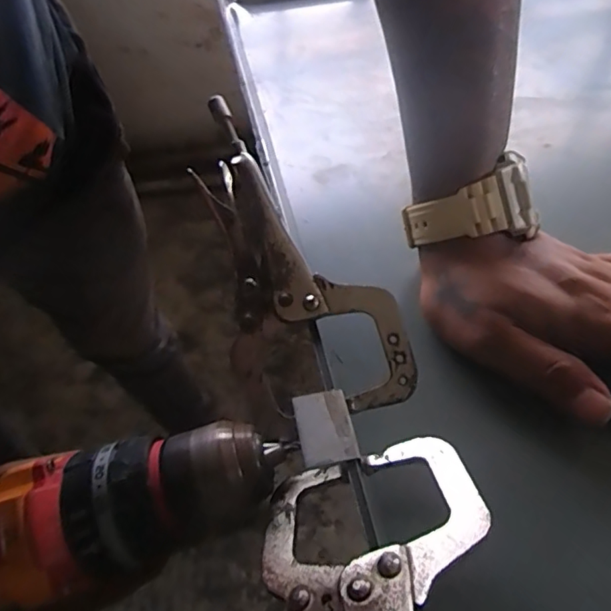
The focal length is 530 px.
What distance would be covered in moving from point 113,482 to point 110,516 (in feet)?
0.041

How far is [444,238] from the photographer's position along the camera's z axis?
290 mm

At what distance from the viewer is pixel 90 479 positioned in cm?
21.3

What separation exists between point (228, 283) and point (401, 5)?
130.0cm

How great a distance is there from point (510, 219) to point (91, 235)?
0.498 m

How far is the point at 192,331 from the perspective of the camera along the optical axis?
55.97 inches

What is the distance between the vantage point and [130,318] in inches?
27.02

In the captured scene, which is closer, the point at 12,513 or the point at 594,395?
the point at 12,513

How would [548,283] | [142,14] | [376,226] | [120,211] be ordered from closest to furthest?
[548,283] → [376,226] → [120,211] → [142,14]

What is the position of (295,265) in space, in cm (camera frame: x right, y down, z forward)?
(-0.5, -2.0, 26.1)

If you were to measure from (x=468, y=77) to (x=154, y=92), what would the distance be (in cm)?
165.3

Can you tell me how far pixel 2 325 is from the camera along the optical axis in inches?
55.43

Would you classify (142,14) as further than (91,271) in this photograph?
Yes

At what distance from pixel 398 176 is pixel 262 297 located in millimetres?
197

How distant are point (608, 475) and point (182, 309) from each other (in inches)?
51.96

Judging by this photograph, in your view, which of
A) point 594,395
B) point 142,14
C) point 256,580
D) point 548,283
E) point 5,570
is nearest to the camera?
point 5,570

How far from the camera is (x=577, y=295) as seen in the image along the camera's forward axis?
0.262 m

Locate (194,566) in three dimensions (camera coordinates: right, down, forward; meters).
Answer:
(-0.221, 0.519, 1.045)

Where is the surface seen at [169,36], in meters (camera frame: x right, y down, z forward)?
(-0.418, -0.827, 1.618)

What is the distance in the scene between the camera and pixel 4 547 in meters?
0.200

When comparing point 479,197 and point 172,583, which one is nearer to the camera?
point 479,197

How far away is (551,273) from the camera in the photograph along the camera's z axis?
27.1 cm

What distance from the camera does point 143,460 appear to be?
21.7cm
